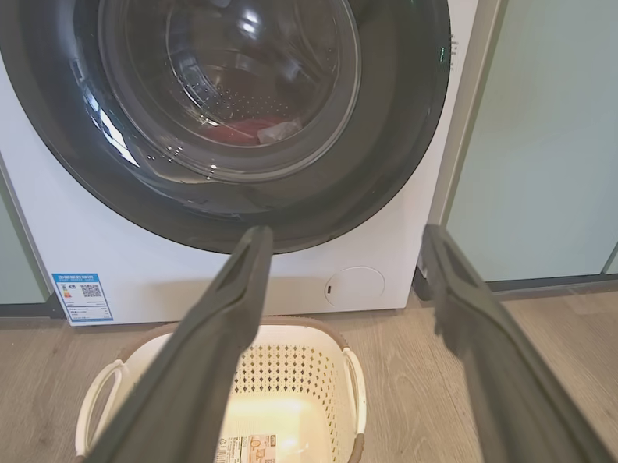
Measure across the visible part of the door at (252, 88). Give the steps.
Physical size ≈ 49.6 cm
Endpoints: (13, 88), (445, 88)
Size in pixels = 445 - 13 = 432 px
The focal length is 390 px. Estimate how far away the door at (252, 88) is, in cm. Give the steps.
Distance = focal length * physical size / size in pixels = 390 * 49.6 / 432 = 44.8 cm
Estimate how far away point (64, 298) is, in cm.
63.2
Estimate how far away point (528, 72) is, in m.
0.565
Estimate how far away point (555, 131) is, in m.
0.629
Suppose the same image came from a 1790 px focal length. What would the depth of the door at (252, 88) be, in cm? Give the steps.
Distance = focal length * physical size / size in pixels = 1790 * 49.6 / 432 = 205.5 cm
